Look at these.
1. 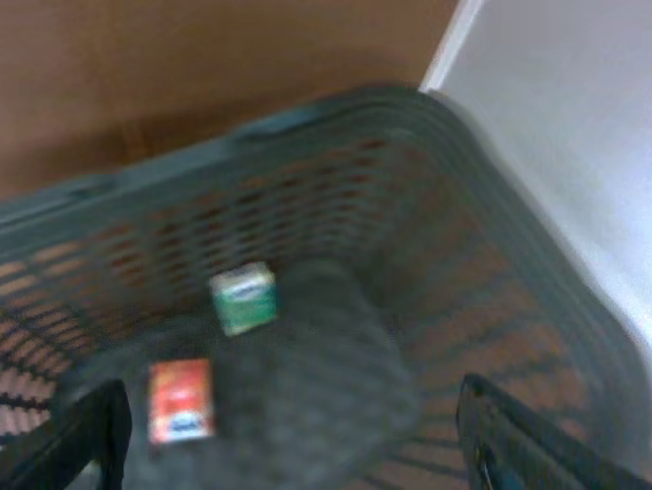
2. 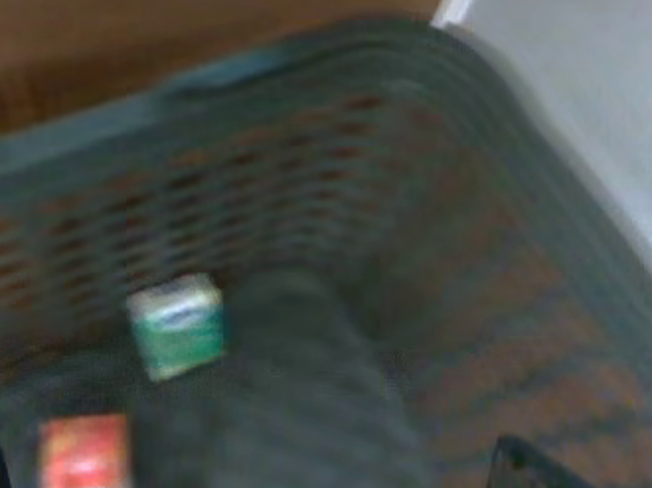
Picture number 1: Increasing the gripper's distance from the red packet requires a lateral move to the right.
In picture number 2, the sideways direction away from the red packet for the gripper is right.
